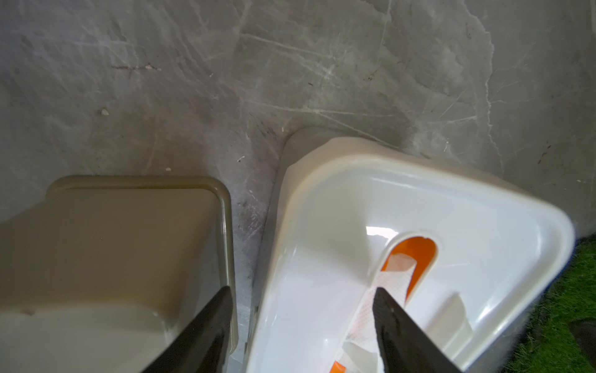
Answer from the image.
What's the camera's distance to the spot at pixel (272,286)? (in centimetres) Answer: about 10 cm
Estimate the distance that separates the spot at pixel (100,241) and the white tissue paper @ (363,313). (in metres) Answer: about 0.14 m
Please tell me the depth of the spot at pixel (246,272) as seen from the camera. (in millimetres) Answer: about 201 mm
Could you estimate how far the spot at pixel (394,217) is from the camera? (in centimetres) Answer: about 10 cm
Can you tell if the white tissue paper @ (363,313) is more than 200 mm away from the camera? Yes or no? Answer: no
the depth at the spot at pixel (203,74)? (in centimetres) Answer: about 14 cm
